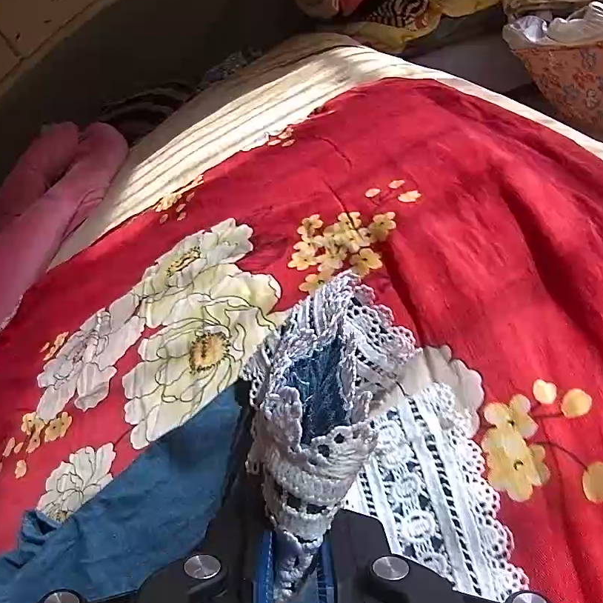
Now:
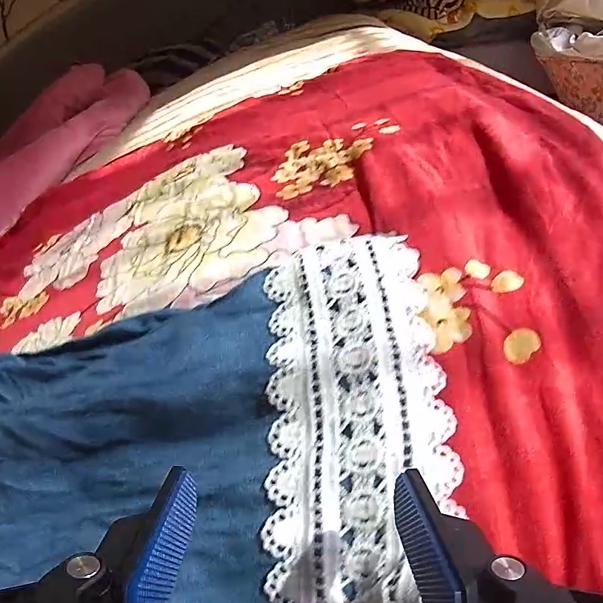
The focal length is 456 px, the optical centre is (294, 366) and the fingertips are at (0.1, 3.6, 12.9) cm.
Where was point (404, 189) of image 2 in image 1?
[447, 287]
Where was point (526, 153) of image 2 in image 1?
[568, 224]
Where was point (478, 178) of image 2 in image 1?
[523, 263]
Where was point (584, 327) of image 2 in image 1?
out of view
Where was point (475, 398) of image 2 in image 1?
[560, 550]
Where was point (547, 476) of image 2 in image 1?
out of view
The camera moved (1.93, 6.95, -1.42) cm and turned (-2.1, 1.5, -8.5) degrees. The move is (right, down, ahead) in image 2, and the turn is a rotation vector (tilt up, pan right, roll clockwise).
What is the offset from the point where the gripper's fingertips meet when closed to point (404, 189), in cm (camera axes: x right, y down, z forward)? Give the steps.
In image 1: (447, 287)
Lens distortion: too large to triangulate
Estimated depth ≈ 27.0 cm
Right of the camera ≈ 7.0 cm
Down from the camera ≈ -11.3 cm
From the fingertips = (right, down, depth) - fingertips = (7.0, -11.3, 27.0) - (0.1, 3.6, 12.9) = (6.9, -14.9, 14.1) cm
Would closing now pinch that exact spot? no
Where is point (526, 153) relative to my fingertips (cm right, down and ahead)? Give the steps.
In image 1: (568, 224)
Lens distortion: too large to triangulate
Estimated depth ≈ 24.5 cm
Right of the camera ≈ 15.1 cm
Down from the camera ≈ -13.8 cm
From the fingertips = (right, down, depth) - fingertips = (15.1, -13.8, 24.5) - (0.1, 3.6, 12.9) = (15.0, -17.4, 11.6) cm
Would closing now pinch that exact spot? no
